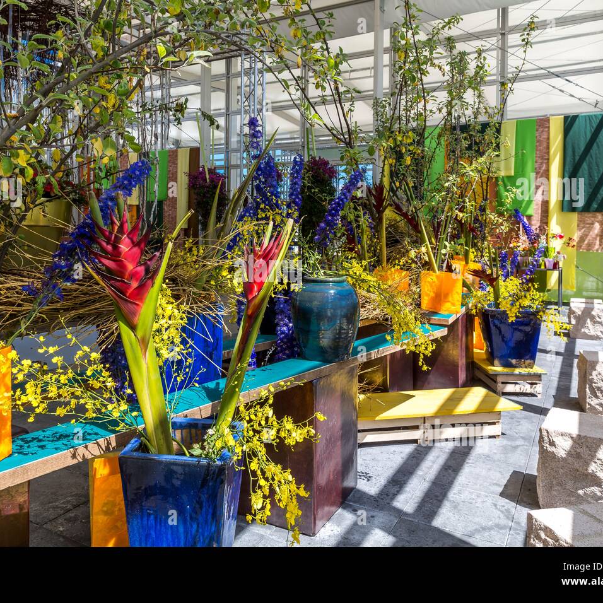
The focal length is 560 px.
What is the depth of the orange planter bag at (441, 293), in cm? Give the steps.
Edge pixels: (420, 288), (463, 288)
Actual size ≈ 26.1 cm
Size in the image = 463 − 420 = 43 px
Distance from the camera = focal length × actual size ÷ size in the image = 560 × 26.1 ÷ 43 = 339.9 cm
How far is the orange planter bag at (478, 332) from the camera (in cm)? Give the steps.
Edge pixels: (478, 317), (478, 350)
Actual size ≈ 29.1 cm
Size in the image = 350 − 317 = 33 px
Distance from the camera = focal length × actual size ÷ size in the image = 560 × 29.1 ÷ 33 = 493.8 cm
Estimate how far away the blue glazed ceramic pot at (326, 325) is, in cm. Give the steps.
Edge pixels: (326, 277), (326, 363)
Actual size ≈ 32.1 cm
Size in the image = 363 − 277 = 86 px
Distance from the camera = focal length × actual size ÷ size in the image = 560 × 32.1 ÷ 86 = 209.0 cm
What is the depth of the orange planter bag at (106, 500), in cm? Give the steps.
Edge pixels: (99, 455), (110, 547)
Actual size ≈ 29.0 cm
Size in the image = √((110 − 99)² + (547 − 455)²) = 93 px
Distance from the camera = focal length × actual size ÷ size in the image = 560 × 29.0 ÷ 93 = 174.6 cm
